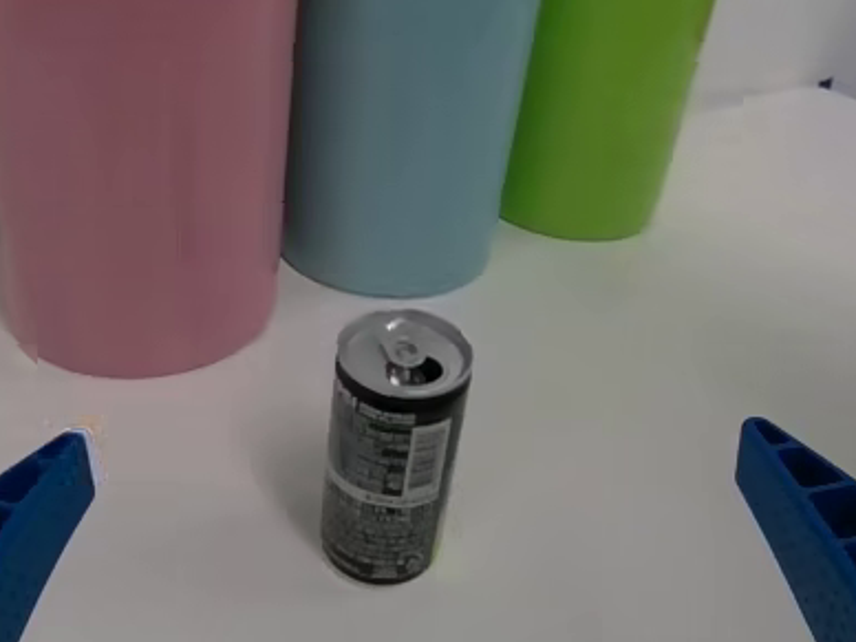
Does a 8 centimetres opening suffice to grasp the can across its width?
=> yep
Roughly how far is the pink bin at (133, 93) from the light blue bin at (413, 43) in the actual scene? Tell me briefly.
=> Roughly 15.3 centimetres.
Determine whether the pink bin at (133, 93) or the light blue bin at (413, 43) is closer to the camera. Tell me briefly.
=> The pink bin.
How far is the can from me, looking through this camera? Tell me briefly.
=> Close to 31.0 centimetres.
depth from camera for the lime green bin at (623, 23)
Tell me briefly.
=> Roughly 55.9 centimetres from the viewpoint.
